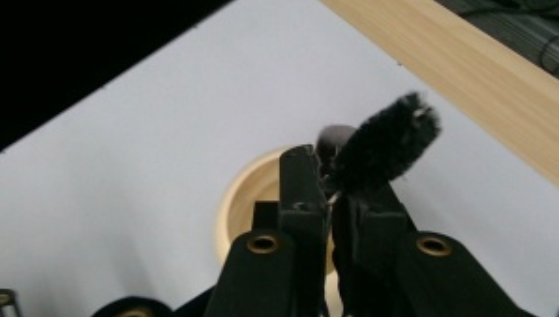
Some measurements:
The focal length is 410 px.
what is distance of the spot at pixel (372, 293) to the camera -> The depth is 7.9 cm.
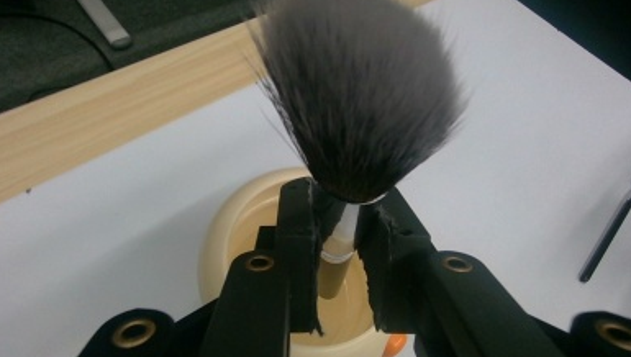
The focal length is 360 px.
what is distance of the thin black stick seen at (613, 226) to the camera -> The depth is 33.0 cm.
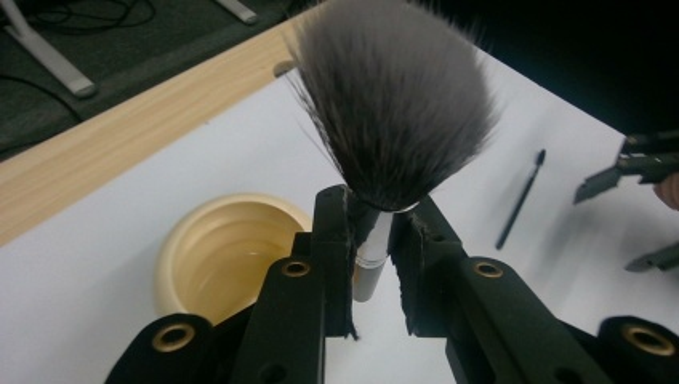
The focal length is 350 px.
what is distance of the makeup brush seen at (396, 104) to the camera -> The depth is 6.8 cm.
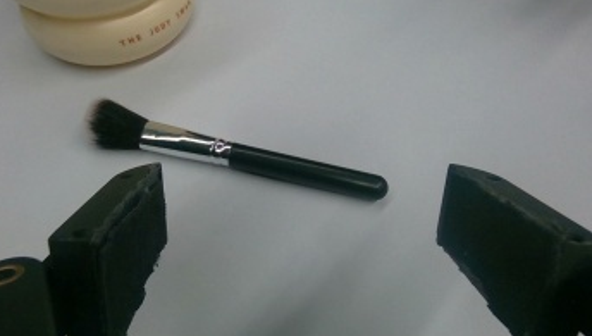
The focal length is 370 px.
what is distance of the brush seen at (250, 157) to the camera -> The depth is 17.5 cm.
